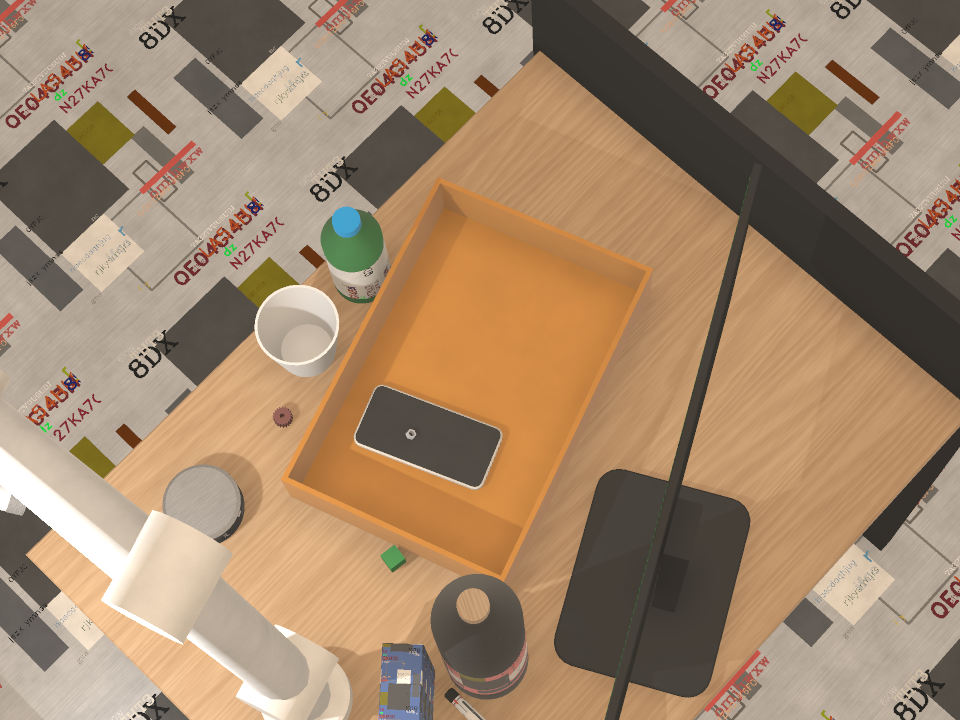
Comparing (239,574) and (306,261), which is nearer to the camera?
(239,574)

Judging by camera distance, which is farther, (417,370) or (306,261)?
(306,261)

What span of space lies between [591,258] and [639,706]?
0.490 meters

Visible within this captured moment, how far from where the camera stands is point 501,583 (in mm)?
1819

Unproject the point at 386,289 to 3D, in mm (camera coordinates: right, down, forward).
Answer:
(-102, -77, 2094)

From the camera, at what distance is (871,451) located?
2086 millimetres

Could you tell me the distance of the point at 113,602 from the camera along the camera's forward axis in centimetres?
146.3

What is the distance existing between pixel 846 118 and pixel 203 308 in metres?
1.031

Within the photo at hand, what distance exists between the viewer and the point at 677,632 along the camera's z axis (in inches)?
79.76

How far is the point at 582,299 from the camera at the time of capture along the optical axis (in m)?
2.151

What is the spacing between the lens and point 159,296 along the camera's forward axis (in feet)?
9.611

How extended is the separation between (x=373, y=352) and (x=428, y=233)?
15.0cm

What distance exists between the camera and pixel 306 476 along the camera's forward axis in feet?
6.899

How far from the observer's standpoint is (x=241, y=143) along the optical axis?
118.15 inches

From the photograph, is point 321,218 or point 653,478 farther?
point 321,218

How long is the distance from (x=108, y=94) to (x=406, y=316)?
108.3cm

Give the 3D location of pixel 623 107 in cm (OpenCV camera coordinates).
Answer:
(16.3, -28.7, 218.7)
